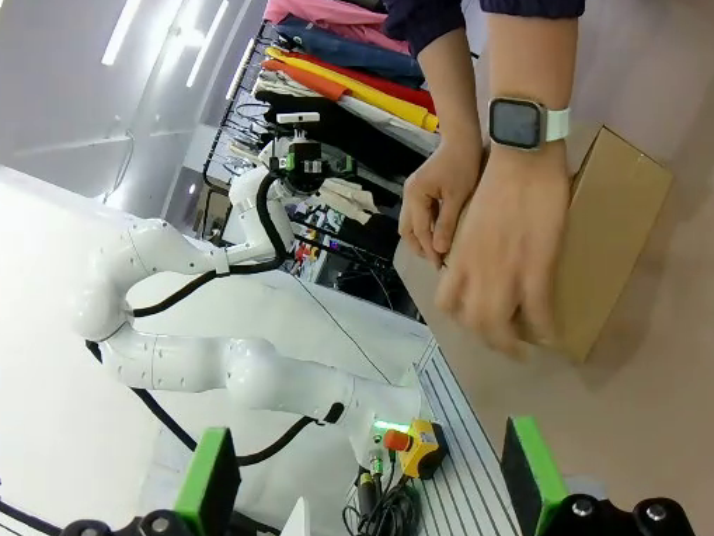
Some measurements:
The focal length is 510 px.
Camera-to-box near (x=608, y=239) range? about 37 cm
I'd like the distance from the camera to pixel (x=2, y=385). about 188 cm
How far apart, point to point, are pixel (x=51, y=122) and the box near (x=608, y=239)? about 307 cm
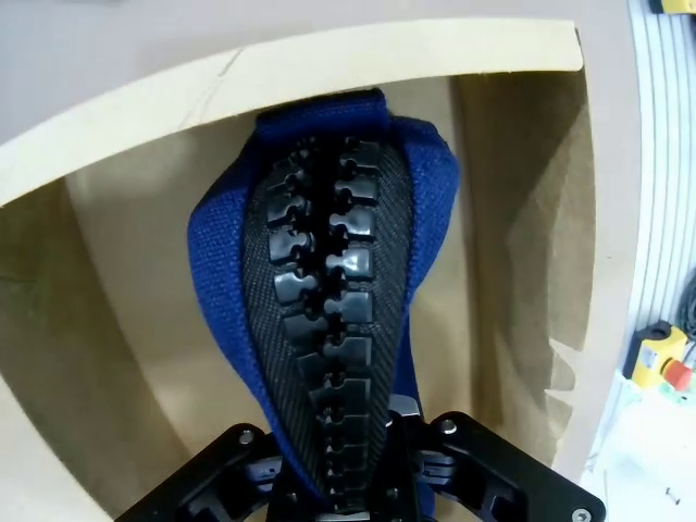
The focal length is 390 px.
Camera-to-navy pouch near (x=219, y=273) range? about 7 cm
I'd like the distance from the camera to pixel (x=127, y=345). about 17 cm
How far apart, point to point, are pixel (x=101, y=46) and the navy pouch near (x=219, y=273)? about 13 cm
